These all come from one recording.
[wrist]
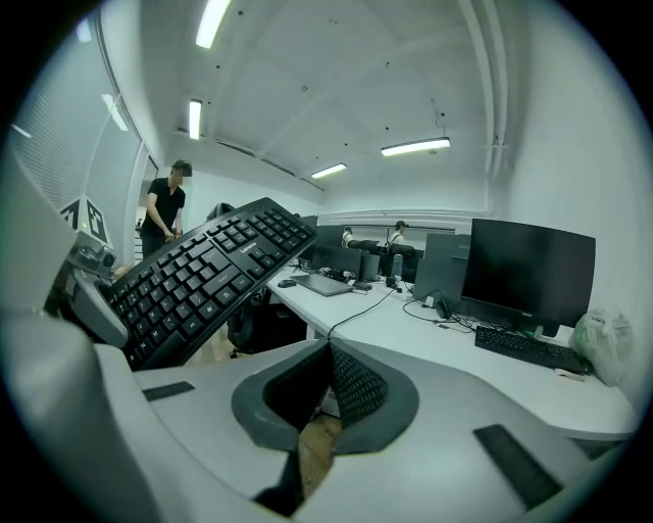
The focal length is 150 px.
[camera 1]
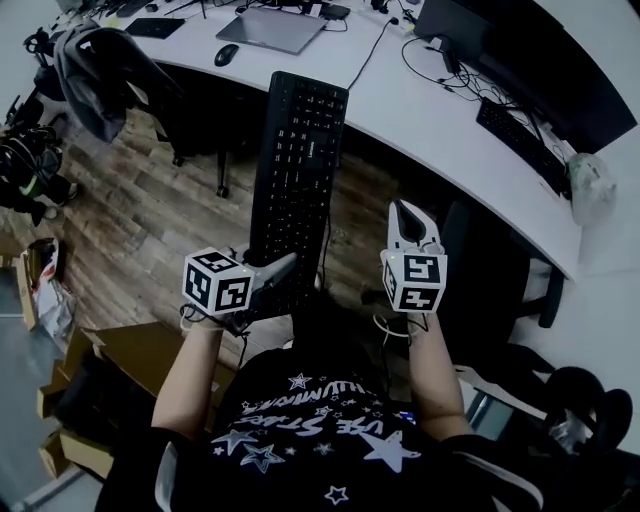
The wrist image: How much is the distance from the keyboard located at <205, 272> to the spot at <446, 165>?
About 405 centimetres

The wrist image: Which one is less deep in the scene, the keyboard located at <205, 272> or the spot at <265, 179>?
The keyboard located at <205, 272>

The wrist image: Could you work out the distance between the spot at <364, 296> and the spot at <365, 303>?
About 11 centimetres

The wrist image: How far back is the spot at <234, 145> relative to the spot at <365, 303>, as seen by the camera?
About 220 centimetres

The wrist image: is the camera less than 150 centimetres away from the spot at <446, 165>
No

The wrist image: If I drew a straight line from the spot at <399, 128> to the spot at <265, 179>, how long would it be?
About 350 centimetres

